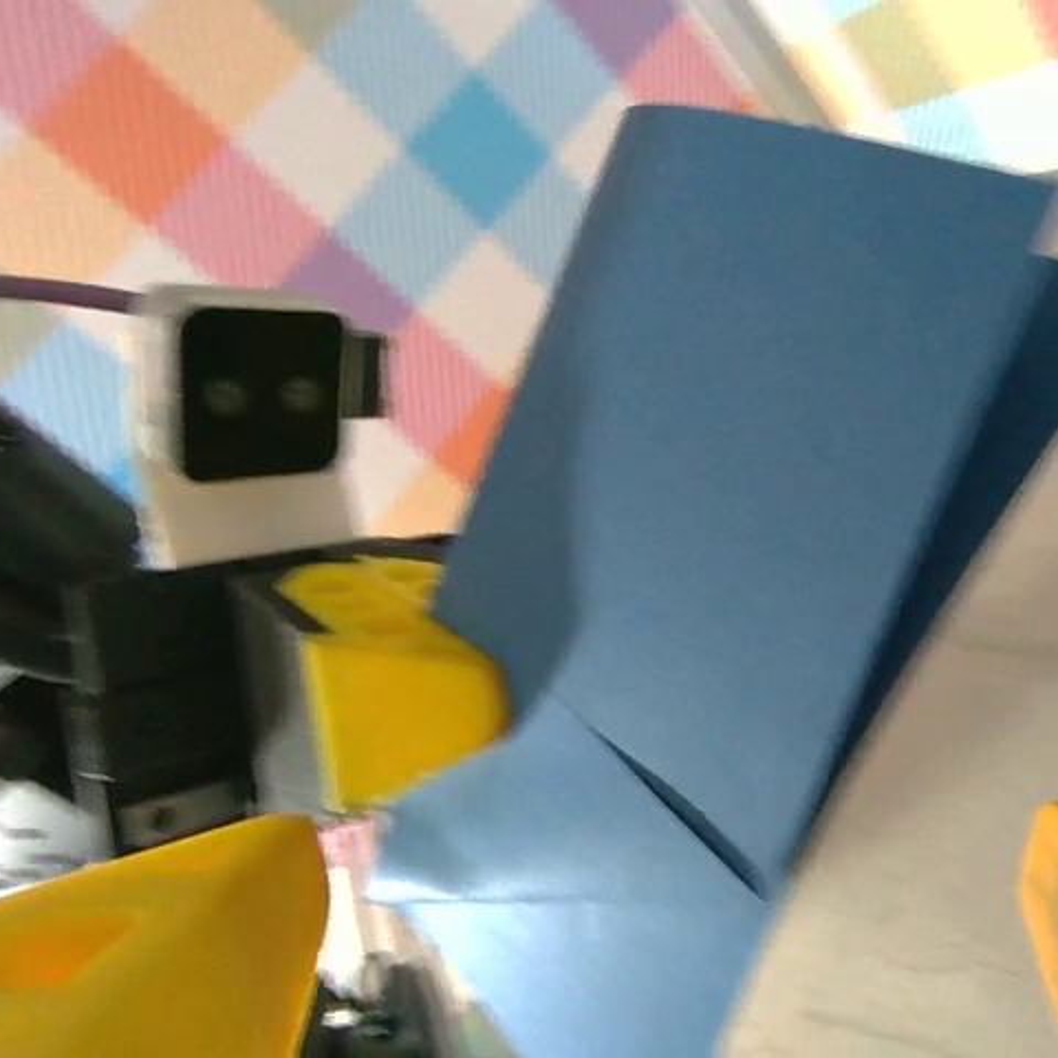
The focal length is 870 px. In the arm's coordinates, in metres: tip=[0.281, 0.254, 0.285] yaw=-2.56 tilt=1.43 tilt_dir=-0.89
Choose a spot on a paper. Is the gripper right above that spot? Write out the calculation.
Paper: pixel (737, 486)
Spot straight below the gripper: below the image
Offset right in the image ≈ 0.016 m
Offset up in the image ≈ 0.053 m
Image right, in the arm's axes = (cos(yaw), sin(yaw)) = (cos(-2.56), sin(-2.56)) = (-0.836, -0.549)
Image up, in the arm's axes = (-sin(yaw), cos(yaw)) = (0.549, -0.836)
Move = offset right * image right + offset up * image up = 0.016 * (-0.836, -0.549) + 0.053 * (0.549, -0.836) = (0.016, -0.053) m
Target = tip + move = (0.281, 0.254) + (0.016, -0.053) = (0.297, 0.201) m
Length of the move = sqrt(0.016^2 + (-0.053)^2) = 0.055 m
Lined up (within 0.02 m)? 0.055 >= 0.02, so no
